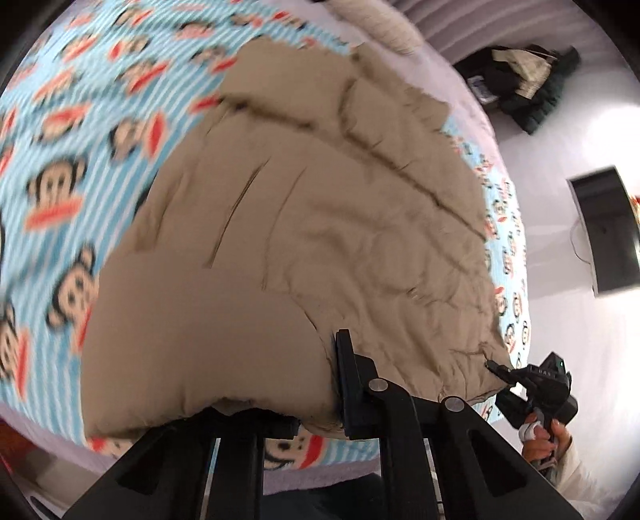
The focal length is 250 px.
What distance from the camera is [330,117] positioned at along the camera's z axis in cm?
27.2

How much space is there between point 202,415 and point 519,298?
2.662 ft

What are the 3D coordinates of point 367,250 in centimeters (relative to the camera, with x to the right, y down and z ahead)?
(4.5, -2.2, 24.1)

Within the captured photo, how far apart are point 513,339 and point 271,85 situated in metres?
0.756

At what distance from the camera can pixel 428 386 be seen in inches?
8.67

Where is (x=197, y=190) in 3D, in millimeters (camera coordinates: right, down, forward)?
(-98, -65, 170)

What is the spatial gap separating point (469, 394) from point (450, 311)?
0.121 m

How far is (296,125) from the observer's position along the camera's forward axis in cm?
24.4

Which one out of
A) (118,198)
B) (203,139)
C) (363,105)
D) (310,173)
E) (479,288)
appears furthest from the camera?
(479,288)

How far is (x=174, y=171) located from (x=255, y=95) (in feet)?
0.434

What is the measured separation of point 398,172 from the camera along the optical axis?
1.055ft

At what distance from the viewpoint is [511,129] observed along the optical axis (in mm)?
1257

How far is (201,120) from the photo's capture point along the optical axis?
197 millimetres

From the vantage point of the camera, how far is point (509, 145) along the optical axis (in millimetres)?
1299

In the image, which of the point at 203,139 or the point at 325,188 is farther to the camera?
the point at 325,188

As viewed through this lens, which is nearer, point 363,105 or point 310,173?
point 310,173

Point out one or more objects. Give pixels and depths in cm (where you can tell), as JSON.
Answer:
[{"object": "monkey-print striped blanket", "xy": [48, 192]}, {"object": "tan padded jacket", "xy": [320, 208], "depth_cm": 22.7}, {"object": "bed", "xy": [60, 120]}]

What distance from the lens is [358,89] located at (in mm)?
289
